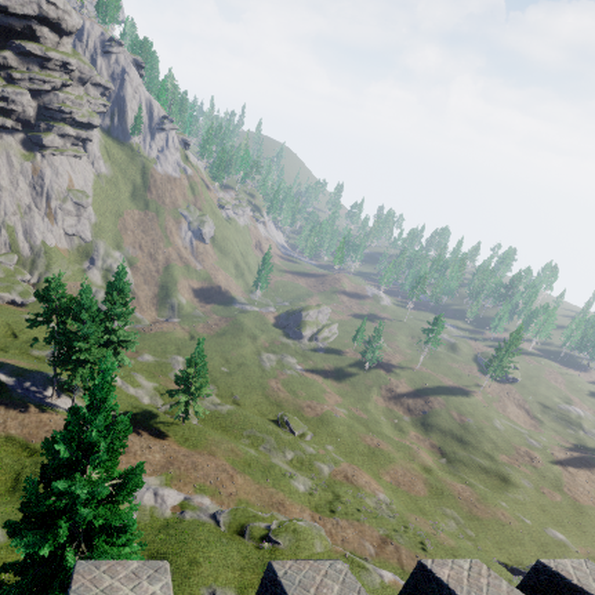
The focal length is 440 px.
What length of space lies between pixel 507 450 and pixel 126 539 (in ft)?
239

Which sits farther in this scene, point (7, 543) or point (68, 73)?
point (68, 73)

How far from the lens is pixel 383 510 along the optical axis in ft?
150

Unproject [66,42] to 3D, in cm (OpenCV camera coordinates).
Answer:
(-3974, -4319, 7589)

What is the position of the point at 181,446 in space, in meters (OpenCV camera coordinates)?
(-11.58, 14.90, 41.69)

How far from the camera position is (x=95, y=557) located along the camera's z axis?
1284 centimetres

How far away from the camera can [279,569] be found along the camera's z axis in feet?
22.0

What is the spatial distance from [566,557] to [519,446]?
24.3m

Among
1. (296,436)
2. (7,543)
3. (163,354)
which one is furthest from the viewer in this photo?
(163,354)

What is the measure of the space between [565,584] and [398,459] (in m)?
55.1

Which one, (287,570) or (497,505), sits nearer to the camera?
(287,570)

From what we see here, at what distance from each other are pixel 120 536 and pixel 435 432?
227 feet

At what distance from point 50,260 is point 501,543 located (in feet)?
249

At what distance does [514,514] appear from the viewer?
183ft

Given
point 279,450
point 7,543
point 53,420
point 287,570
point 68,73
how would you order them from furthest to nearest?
point 68,73 > point 279,450 > point 53,420 > point 7,543 > point 287,570

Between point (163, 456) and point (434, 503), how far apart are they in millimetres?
34082

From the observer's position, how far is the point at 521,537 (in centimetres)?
5212

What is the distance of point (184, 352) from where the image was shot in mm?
68714

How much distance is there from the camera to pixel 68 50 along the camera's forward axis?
2989 inches

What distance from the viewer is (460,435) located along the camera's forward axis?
74.3m

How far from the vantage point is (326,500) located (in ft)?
139

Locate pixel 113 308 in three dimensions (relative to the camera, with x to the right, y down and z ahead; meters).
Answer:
(-18.00, 1.24, 41.50)

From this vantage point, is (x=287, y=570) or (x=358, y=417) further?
(x=358, y=417)
